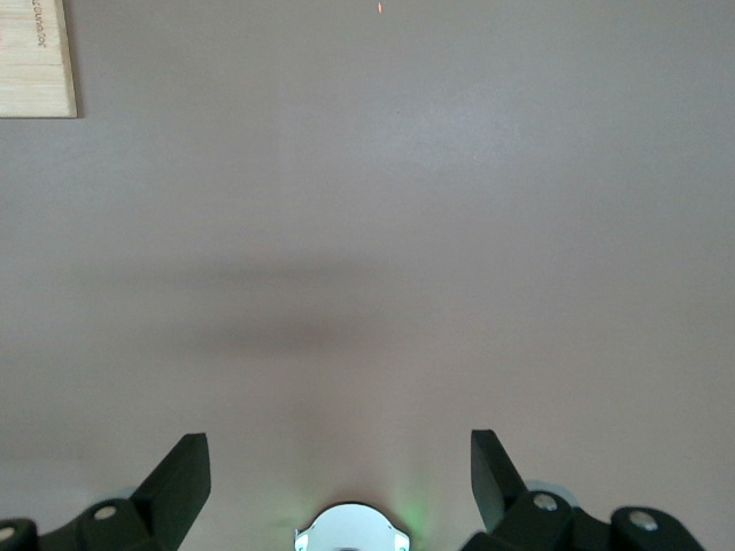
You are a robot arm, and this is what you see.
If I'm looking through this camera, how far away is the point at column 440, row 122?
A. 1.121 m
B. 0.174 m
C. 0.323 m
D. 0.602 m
D
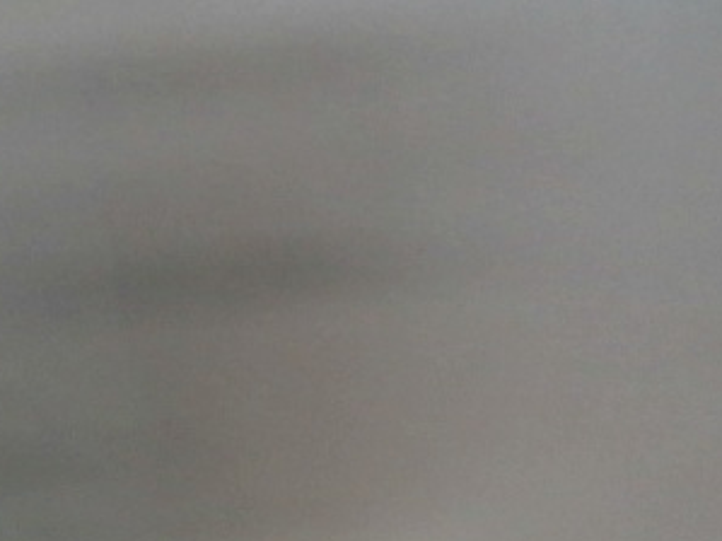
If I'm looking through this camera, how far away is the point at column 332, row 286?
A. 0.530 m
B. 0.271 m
A
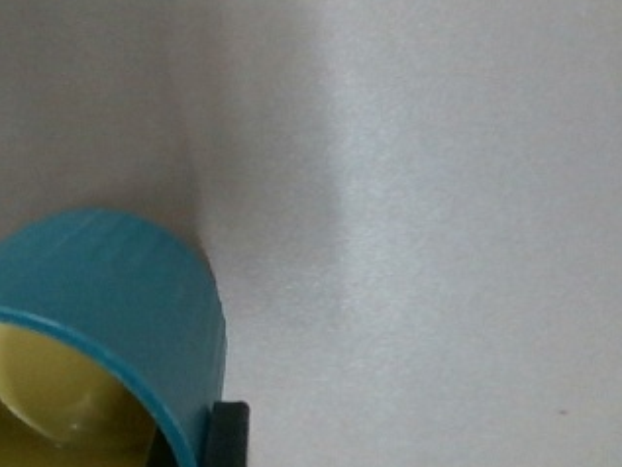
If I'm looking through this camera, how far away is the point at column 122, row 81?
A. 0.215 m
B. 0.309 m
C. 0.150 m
A
